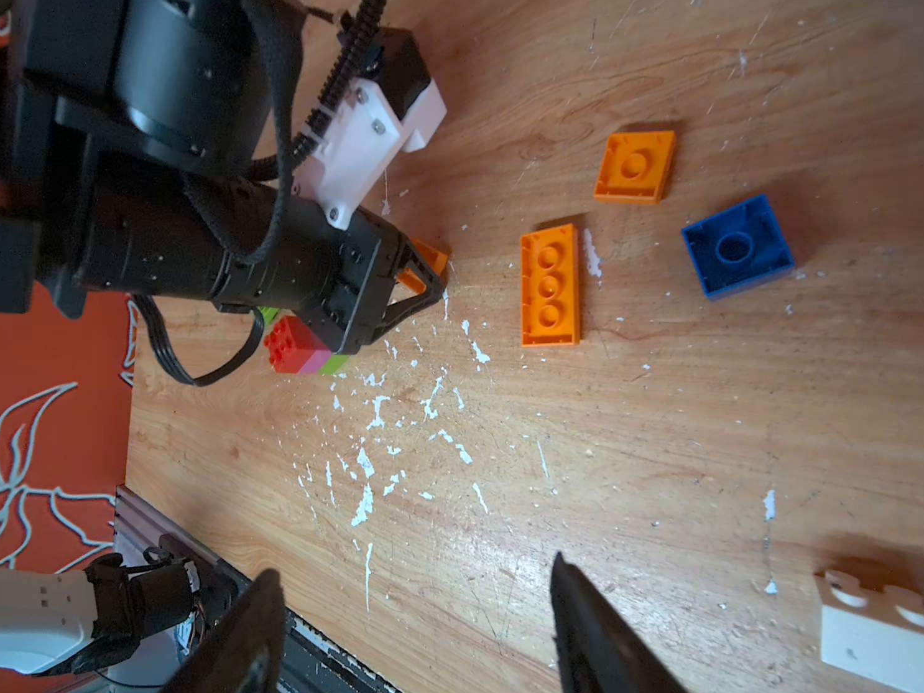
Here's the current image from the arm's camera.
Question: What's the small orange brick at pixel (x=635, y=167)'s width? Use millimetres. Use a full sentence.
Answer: In reality, the small orange brick at pixel (x=635, y=167) is 34 mm wide.

